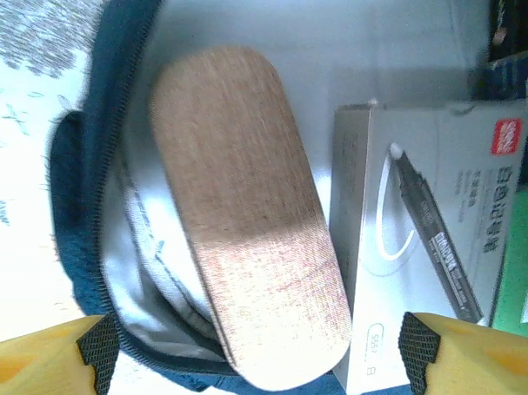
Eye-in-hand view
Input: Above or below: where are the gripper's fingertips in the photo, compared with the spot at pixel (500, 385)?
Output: above
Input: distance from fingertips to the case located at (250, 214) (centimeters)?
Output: 5.0 centimeters
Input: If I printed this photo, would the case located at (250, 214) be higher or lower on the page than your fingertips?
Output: higher
